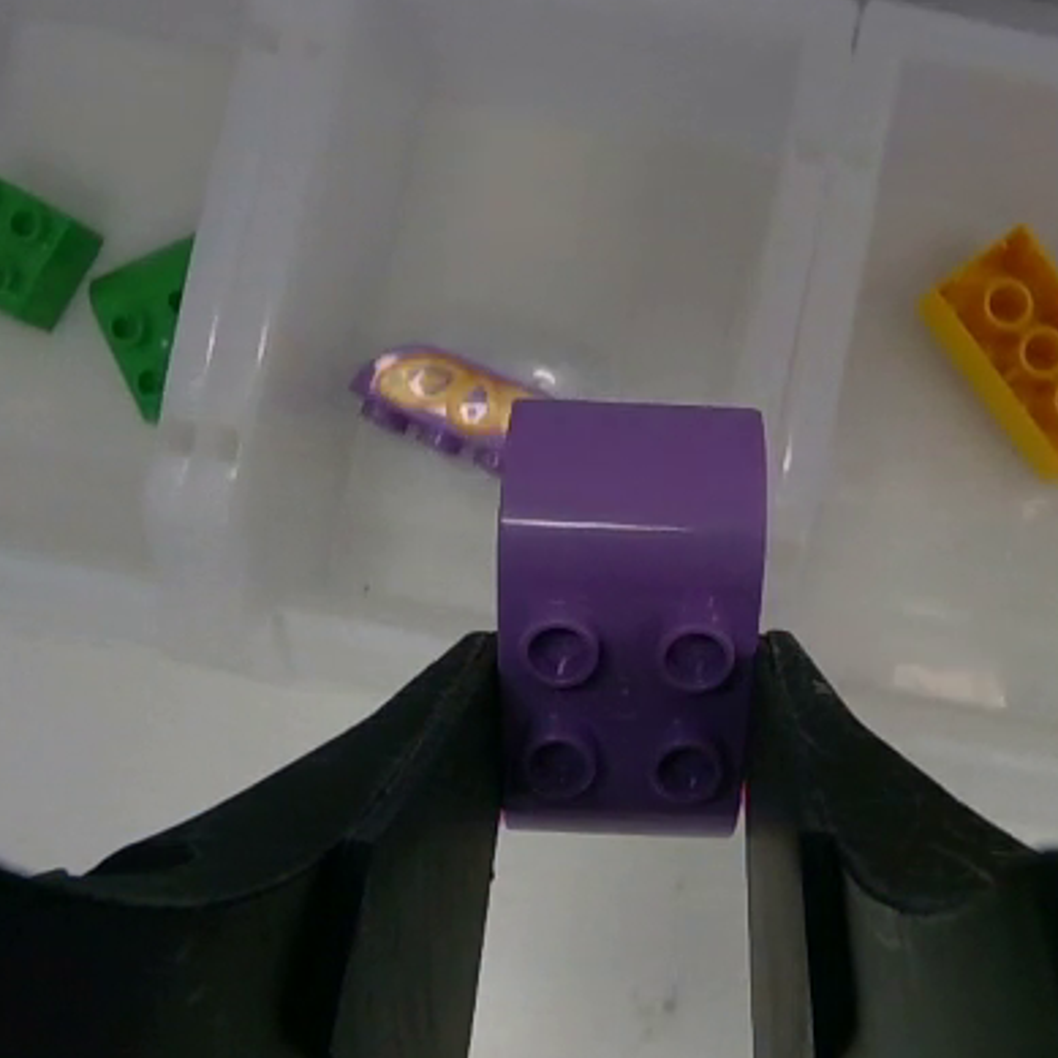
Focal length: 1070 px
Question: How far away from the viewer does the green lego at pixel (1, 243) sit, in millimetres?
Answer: Roughly 288 mm.

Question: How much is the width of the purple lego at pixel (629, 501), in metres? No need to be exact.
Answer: roughly 0.03 m

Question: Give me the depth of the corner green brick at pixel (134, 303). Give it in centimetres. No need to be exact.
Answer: Roughly 29 cm.

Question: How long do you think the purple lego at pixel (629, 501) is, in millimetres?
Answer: About 56 mm, I think.

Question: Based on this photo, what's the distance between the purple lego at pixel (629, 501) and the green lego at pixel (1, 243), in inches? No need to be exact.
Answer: Just about 10 in.

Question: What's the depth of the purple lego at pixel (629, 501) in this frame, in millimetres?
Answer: 125 mm from the camera.

